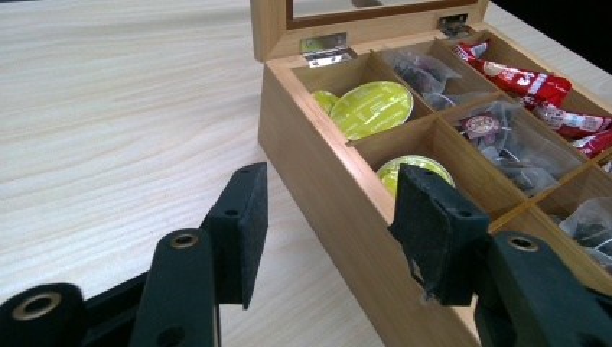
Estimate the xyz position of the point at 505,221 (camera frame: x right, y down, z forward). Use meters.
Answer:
(0.100, 0.024, 0.154)

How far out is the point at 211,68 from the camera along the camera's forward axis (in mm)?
300

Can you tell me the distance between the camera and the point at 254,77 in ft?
0.994

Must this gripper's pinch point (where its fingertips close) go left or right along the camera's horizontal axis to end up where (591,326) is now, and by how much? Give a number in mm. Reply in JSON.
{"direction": "right", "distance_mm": 33}

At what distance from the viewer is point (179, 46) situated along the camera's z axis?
12.33 inches

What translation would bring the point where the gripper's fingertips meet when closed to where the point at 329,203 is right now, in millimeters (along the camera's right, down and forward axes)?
(4, 11, 68)

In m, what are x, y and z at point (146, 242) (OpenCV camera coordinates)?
(-0.096, 0.042, 0.189)

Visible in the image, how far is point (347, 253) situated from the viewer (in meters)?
0.181

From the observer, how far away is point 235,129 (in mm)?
258

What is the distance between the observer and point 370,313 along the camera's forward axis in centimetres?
18.0

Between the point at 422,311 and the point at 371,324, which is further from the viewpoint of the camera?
the point at 371,324

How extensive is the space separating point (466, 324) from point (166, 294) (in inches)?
3.90

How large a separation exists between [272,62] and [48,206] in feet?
0.542

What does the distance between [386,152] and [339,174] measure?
41 millimetres

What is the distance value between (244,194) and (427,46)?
22.9 cm

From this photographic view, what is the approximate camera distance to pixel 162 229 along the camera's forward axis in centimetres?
19.6

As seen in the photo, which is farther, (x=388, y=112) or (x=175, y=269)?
(x=388, y=112)

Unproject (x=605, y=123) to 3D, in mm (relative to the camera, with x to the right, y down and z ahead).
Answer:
(215, -35, 222)

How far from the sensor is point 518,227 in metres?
0.166

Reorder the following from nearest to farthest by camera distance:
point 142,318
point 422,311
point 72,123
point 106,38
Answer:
point 142,318, point 422,311, point 72,123, point 106,38

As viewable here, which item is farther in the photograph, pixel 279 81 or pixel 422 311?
pixel 279 81

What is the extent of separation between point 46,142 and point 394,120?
0.239 meters

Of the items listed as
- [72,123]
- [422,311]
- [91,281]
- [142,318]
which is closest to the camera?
[142,318]

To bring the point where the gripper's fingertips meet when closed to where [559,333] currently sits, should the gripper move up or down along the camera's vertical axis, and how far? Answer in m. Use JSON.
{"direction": "down", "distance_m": 0.017}

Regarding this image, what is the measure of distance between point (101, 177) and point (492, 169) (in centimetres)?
24.5

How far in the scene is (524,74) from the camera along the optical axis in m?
0.215

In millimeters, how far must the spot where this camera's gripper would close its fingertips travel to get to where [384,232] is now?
45
